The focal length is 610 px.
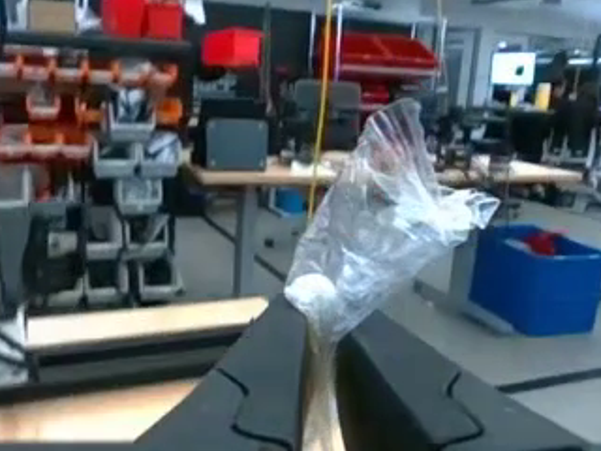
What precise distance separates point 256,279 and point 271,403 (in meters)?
3.165

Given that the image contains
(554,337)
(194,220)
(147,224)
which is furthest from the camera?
(194,220)

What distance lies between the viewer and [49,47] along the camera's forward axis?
1.944m

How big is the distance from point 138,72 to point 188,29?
0.991ft

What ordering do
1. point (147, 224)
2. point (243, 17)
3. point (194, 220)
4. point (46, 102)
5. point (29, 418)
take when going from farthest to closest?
point (243, 17) > point (194, 220) > point (147, 224) > point (46, 102) > point (29, 418)

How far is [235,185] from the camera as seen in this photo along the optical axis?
2.207 m

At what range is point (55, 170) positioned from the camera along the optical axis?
6.786 ft

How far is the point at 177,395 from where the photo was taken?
1.805 feet

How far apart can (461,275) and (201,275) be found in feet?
4.265

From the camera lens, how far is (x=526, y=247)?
2.940 m

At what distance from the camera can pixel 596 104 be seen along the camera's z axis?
4.860 m

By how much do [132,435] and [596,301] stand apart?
2.921m

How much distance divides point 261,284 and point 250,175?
108.4 cm

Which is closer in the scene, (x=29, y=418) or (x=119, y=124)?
(x=29, y=418)

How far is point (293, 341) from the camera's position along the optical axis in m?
0.085

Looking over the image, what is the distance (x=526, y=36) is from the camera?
5427 millimetres

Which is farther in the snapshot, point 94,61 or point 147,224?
point 147,224

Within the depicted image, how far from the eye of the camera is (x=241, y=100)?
7.264 ft

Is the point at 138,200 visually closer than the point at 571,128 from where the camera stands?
Yes

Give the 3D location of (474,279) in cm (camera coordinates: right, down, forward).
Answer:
(86.2, 26.6, 310.0)

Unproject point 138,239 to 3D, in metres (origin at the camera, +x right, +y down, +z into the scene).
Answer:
(-0.605, 0.051, 2.209)

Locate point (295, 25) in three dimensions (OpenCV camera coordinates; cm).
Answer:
(-4.4, -156.1, 468.5)

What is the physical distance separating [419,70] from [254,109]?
3255 mm
